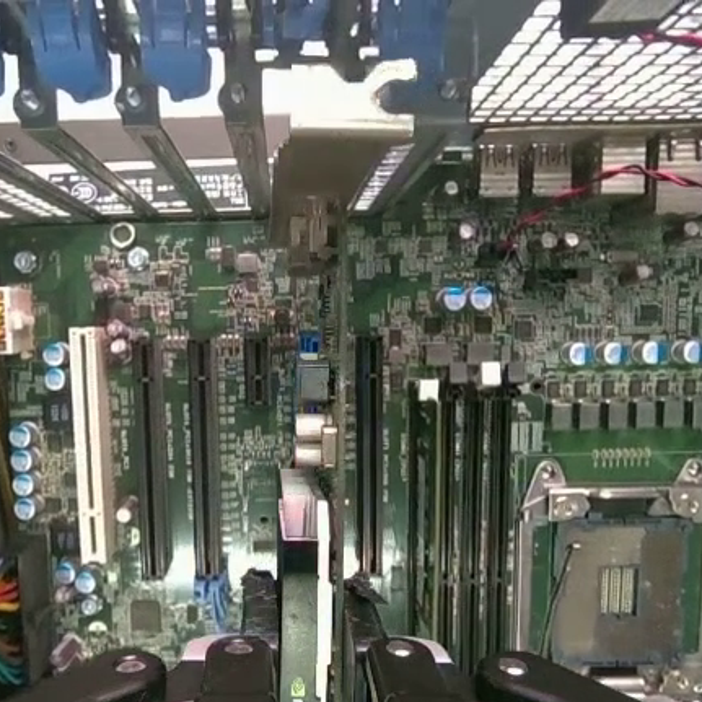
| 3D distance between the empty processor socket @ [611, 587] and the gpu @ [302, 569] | 17 cm |
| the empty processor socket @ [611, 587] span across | 4 cm |
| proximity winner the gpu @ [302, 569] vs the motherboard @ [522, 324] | the gpu |
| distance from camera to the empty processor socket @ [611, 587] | 24 cm |
